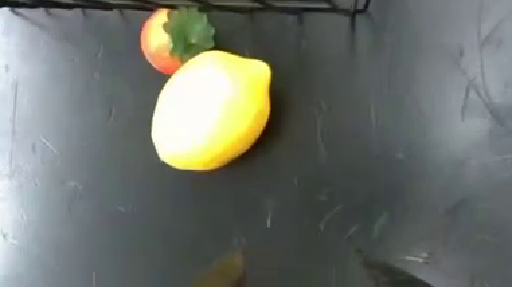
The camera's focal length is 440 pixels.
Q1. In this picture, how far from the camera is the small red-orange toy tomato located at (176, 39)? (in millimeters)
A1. 219 millimeters

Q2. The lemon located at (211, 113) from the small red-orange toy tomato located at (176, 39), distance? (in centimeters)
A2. 4.9 centimeters

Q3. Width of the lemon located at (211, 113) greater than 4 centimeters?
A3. yep

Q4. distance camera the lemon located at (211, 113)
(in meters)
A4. 0.201 meters

